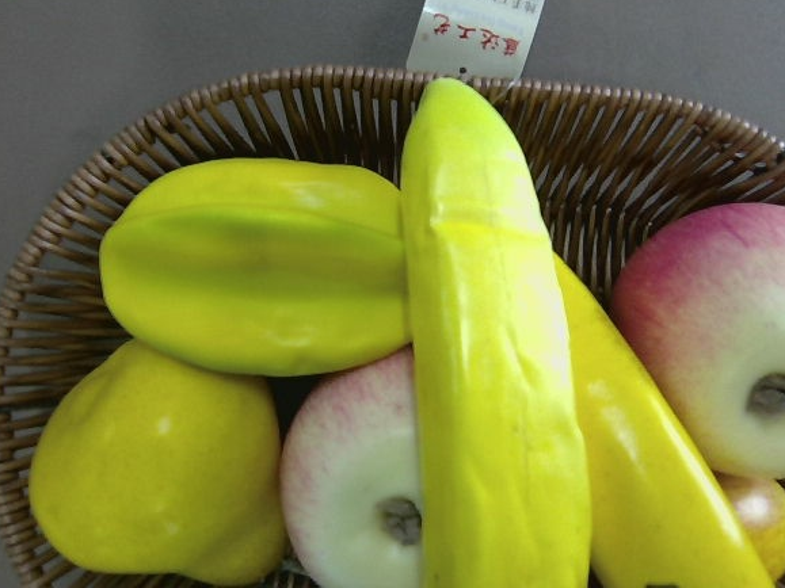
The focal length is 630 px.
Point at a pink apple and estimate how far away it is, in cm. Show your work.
Pixel: (720, 302)
Opposite edges: (721, 206), (721, 470)
Size in the image = 470 − 206 = 264 px
True size ≈ 7.7 cm
Distance = focal length × true size ÷ size in the image = 630 × 7.7 ÷ 264 = 18.4 cm
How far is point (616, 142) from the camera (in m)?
0.212
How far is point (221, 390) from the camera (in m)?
0.181
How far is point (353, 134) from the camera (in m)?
0.213
